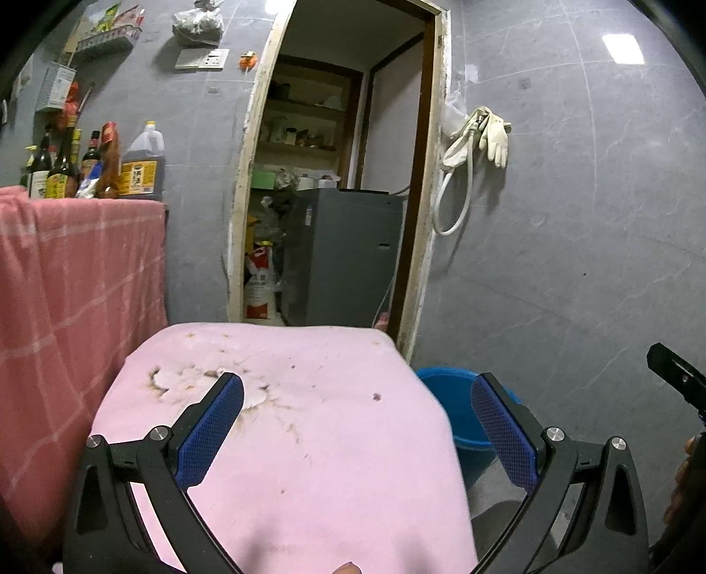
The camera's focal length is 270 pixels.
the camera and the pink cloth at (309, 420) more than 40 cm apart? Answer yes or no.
No.
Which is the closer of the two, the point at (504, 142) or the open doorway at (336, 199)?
The point at (504, 142).
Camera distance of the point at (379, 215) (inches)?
Approximately 53.2 in.
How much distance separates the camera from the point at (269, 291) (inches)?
Approximately 69.8 in.
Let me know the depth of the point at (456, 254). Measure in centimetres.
Approximately 105.7 cm.
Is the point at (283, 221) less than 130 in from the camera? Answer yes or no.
Yes.
